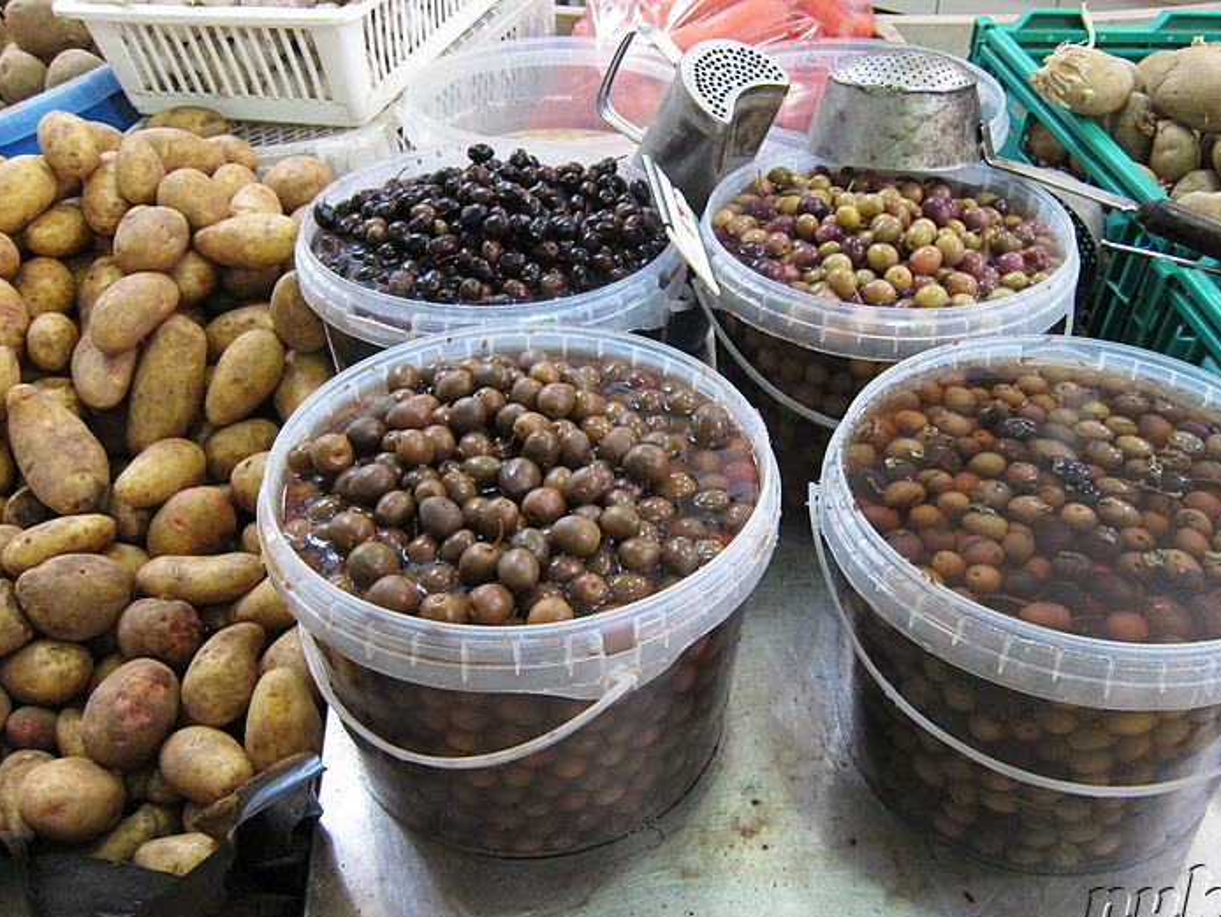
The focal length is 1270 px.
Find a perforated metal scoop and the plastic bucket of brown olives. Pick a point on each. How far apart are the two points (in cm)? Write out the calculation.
Perforated metal scoop: at (702, 110), depth ≈ 85.2 cm
Plastic bucket of brown olives: at (1070, 590), depth ≈ 59.4 cm
Gap in the image plane ≈ 34.4 cm
Depth gap = 85.2 - 59.4 = 25.8 cm
Straight-line distance = √(gap in the image plane² + depth gap²) = √(34.4² + 25.8²) = 43.0 cm
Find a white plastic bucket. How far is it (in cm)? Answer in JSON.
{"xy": [1054, 692], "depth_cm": 56.4}
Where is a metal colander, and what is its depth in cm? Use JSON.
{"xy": [898, 113], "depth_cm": 86.7}
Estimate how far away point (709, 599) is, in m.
0.59
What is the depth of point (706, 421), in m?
0.67
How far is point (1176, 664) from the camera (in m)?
0.55
